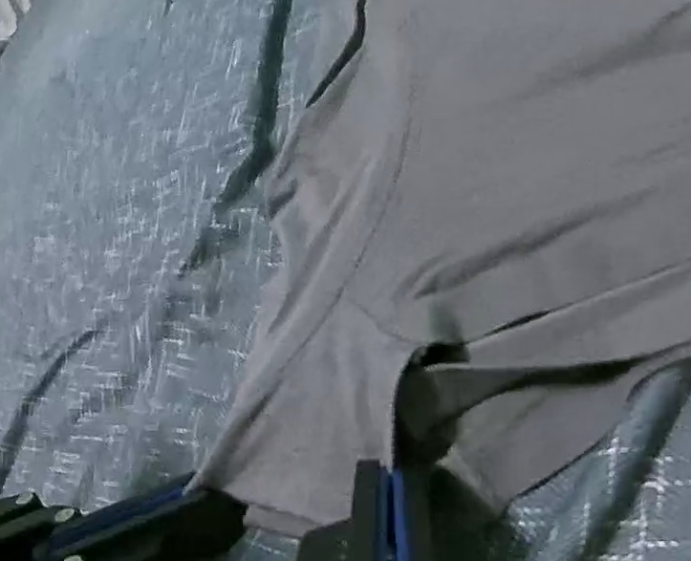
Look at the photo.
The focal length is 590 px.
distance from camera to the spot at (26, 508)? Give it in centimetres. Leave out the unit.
15.7
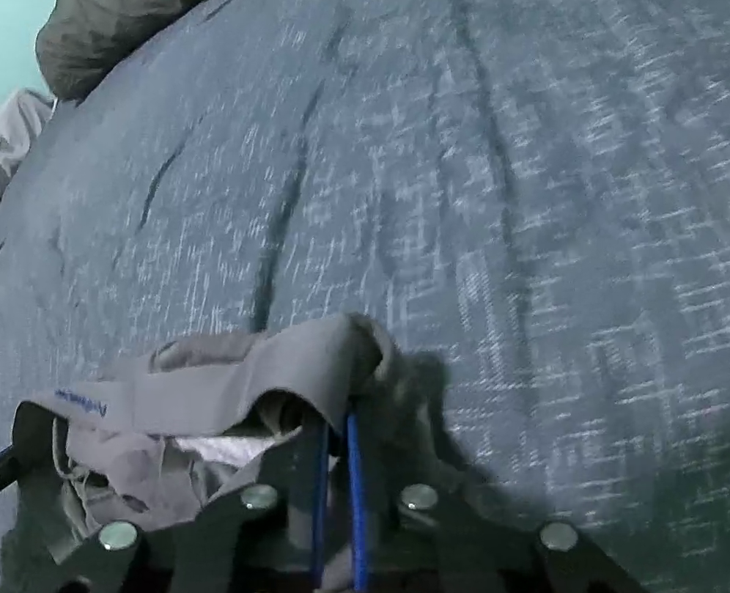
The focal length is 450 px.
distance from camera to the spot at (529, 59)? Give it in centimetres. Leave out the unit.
20.3
